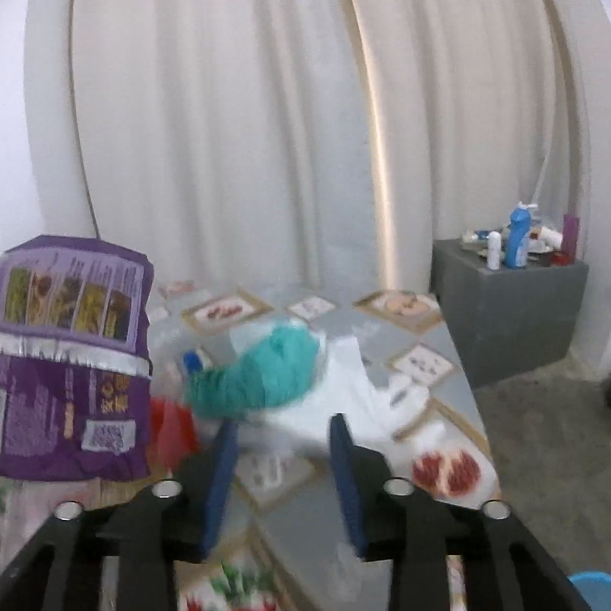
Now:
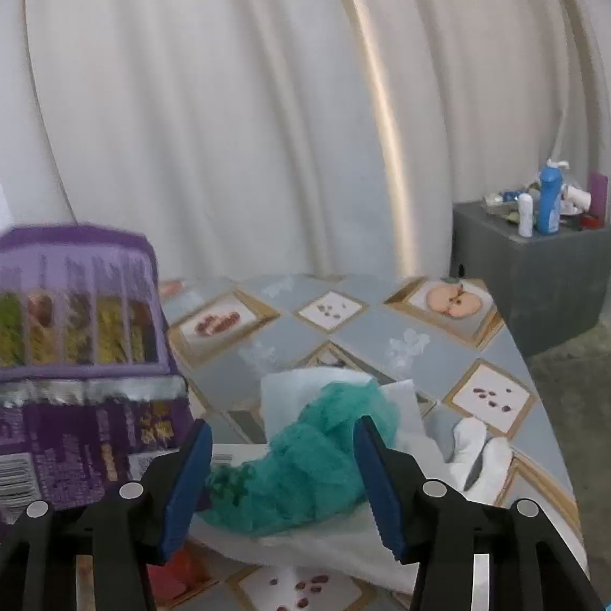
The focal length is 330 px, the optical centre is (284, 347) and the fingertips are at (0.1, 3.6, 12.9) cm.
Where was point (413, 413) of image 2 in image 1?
[356, 359]
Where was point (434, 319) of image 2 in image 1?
[389, 316]
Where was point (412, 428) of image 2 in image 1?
[351, 366]
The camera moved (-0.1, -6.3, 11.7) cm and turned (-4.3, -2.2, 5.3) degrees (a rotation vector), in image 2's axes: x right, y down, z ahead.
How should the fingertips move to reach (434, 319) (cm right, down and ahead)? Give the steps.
Match in image 1: (389, 316)
Lens distortion: small
Corrected for the turn = (389, 316) rotated by (4.3, 2.2, -5.3) degrees = (400, 280)
Parallax in y = 280 - 319 = -39 px
Pixels from centre = 280 - 347 = -67 px
Depth = (focal length × move down - pixels from centre × move ahead) / parallax = (330 × (-6.3) - (-67) × 11.7) / (-39) = (-2079 - (-783.9)) / (-39) = -1295.1 / (-39) = 33.2 cm
Right of the camera ≈ 16.3 cm
Down from the camera ≈ -3.1 cm
Offset = (right, down, depth) - fingertips = (16.3, -3.1, 33.2) - (0.1, 3.6, 12.9) = (16.2, -6.7, 20.3) cm
Would the fingertips close on that exact spot? no
